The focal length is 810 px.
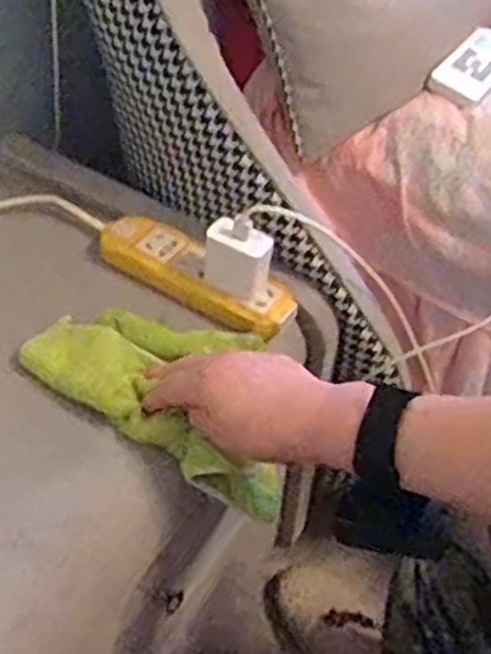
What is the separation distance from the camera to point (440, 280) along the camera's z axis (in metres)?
0.792

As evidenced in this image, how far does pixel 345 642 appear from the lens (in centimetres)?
91.5

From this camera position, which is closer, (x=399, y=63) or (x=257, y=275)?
(x=257, y=275)

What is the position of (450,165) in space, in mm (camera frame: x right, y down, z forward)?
(191, -151, 741)

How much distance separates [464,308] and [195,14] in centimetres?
38.5

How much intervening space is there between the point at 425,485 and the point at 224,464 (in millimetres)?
169

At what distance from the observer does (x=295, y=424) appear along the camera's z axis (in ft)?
1.681

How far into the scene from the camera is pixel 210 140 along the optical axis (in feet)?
2.144

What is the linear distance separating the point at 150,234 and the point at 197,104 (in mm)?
129

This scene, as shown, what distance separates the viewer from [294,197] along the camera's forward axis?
2.181 ft

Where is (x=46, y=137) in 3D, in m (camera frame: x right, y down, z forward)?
(-0.203, -0.194, 0.811)

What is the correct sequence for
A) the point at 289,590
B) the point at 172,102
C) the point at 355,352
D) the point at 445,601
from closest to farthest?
the point at 445,601 < the point at 172,102 < the point at 355,352 < the point at 289,590

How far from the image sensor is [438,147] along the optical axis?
747 millimetres

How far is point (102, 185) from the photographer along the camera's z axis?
2.566 ft

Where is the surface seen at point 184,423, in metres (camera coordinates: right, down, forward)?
(-0.043, 0.067, 0.585)

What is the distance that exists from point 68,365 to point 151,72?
0.241m

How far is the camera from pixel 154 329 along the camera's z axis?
641 millimetres

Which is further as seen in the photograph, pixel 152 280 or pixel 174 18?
pixel 152 280

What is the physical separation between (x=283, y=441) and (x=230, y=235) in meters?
0.189

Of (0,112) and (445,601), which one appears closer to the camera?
(445,601)

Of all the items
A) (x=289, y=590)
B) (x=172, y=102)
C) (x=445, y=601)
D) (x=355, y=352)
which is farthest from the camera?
(x=289, y=590)

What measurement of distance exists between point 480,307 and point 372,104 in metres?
0.223

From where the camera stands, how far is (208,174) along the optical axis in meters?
0.685
